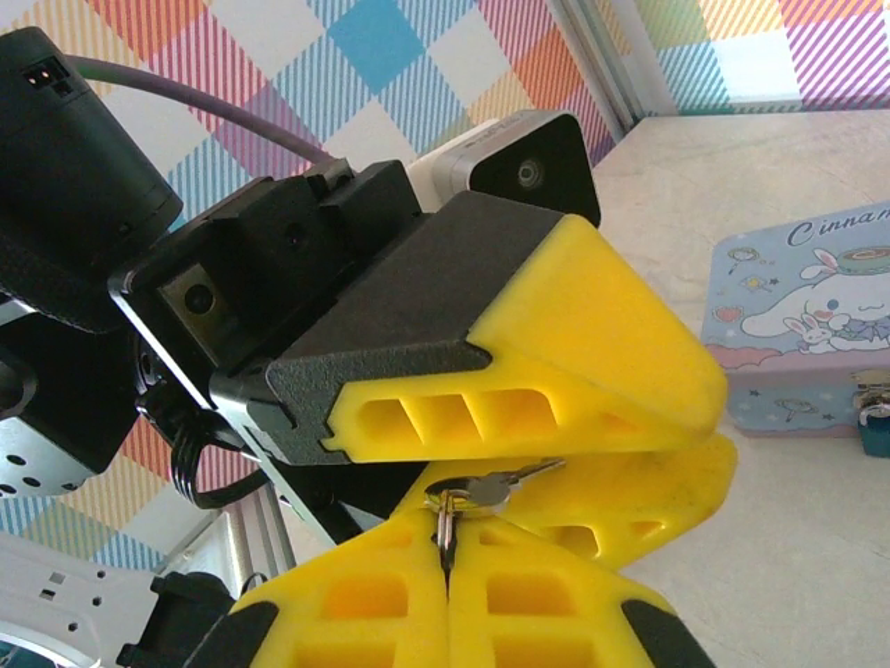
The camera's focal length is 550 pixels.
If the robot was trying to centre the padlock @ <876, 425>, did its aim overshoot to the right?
no
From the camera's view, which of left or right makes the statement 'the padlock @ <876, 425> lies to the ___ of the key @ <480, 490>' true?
right
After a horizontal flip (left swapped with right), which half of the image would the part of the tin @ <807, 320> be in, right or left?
left
